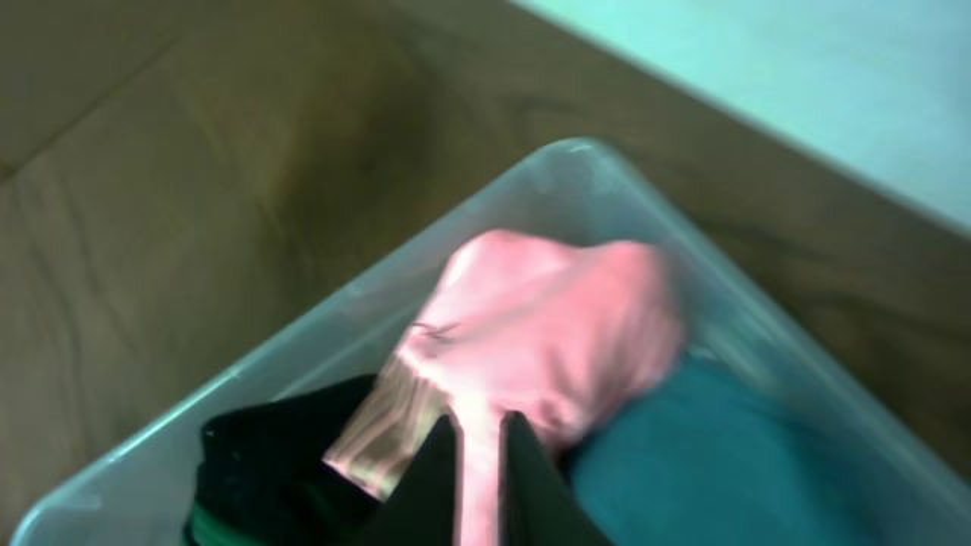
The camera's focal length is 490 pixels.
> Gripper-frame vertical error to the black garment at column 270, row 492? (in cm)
13.0 down
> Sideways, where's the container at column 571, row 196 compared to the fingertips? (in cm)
5.1 to the right
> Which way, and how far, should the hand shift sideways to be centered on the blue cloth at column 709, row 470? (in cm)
9.6 to the right
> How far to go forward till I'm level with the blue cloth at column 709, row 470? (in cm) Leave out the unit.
8.2
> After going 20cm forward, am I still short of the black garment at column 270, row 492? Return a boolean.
False
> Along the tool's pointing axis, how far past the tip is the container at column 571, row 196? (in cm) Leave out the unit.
20.6
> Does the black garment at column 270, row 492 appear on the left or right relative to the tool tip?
left
